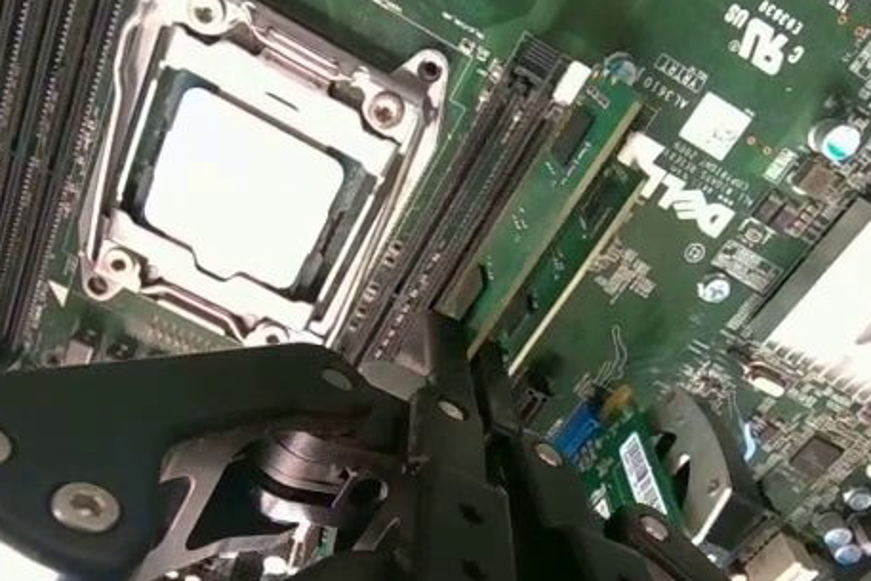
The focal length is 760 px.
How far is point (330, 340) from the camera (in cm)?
21.1
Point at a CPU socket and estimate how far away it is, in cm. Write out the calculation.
Position in the image: (263, 159)
Edge pixels: (208, 326), (298, 26)
Span in pixels = √((298 − 208)² + (326 − 26)²) = 313 px
Actual span ≈ 8.2 cm
Depth = focal length × actual span / span in pixels = 760 × 8.2 / 313 = 19.9 cm
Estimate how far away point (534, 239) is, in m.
0.157
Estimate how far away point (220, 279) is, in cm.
20.5
